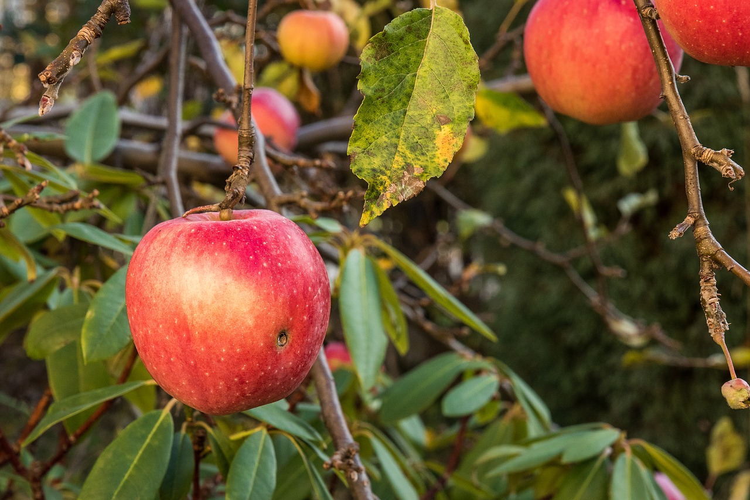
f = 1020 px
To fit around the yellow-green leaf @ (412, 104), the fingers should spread 4.0 centimetres.
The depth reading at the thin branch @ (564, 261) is 79.9 centimetres.
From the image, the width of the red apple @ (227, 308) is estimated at 7.5 centimetres.
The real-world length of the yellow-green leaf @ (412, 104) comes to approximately 8.0 centimetres.
